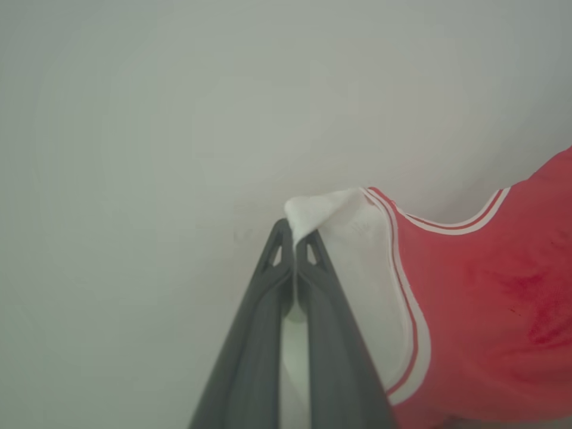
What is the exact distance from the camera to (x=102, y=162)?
0.831ft

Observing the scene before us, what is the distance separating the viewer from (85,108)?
9.19 inches

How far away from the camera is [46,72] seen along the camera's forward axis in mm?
219

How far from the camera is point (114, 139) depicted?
0.247m

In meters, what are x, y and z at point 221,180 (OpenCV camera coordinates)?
(-0.060, -0.032, 0.277)

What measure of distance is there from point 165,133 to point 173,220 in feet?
0.267

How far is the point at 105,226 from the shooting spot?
0.277 meters

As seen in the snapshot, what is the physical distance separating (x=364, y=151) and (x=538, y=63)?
0.696 ft

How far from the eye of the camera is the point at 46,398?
0.345 meters

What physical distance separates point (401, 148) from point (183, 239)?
0.239m

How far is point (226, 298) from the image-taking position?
337 millimetres

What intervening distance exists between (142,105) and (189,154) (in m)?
0.052

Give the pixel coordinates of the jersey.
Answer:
(524,298)

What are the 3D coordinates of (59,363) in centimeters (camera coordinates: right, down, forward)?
(-24.9, 16.4, 33.3)

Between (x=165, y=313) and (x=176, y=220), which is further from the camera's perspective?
(x=165, y=313)

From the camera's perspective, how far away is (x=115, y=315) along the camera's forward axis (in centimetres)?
32.0

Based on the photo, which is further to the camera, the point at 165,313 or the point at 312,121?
the point at 165,313
